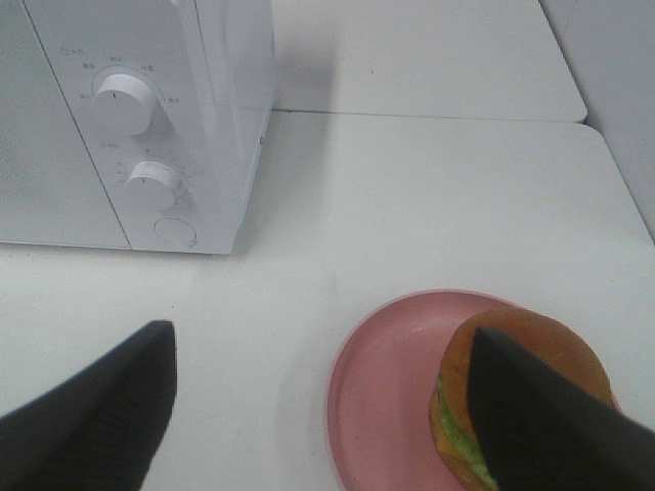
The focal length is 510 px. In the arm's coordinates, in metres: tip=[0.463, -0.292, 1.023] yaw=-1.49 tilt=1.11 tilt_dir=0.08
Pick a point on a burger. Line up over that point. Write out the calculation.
Burger: pixel (455, 399)
Spot straight below the gripper: below the picture
Offset right in the picture: about 0.083 m
Offset up in the picture: about 0.077 m
Picture right, in the arm's axes = (cos(yaw), sin(yaw)) = (cos(-1.49), sin(-1.49)) = (0.081, -0.997)
Picture up, in the arm's axes = (-sin(yaw), cos(yaw)) = (0.997, 0.081)
Move = offset right * picture right + offset up * picture up = 0.083 * (0.081, -0.997) + 0.077 * (0.997, 0.081) = (0.083, -0.077) m
Target = tip + move = (0.463, -0.292) + (0.083, -0.077) = (0.546, -0.369) m
Distance to move = sqrt(0.083^2 + (-0.077)^2) = 0.113 m
Lined up before moving (within 0.02 m)? 0.113 >= 0.02, so no
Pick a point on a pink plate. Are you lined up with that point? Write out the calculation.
Pink plate: pixel (384, 378)
Spot straight below the gripper: below the picture
Offset right in the picture: about 0.051 m
Offset up in the picture: about 0.123 m
Picture right, in the arm's axes = (cos(yaw), sin(yaw)) = (cos(-1.49), sin(-1.49)) = (0.081, -0.997)
Picture up, in the arm's axes = (-sin(yaw), cos(yaw)) = (0.997, 0.081)
Move = offset right * picture right + offset up * picture up = 0.051 * (0.081, -0.997) + 0.123 * (0.997, 0.081) = (0.127, -0.041) m
Target = tip + move = (0.463, -0.292) + (0.127, -0.041) = (0.590, -0.333) m
Distance to move = sqrt(0.127^2 + (-0.041)^2) = 0.133 m
Lined up (within 0.02 m)? 0.133 >= 0.02, so no
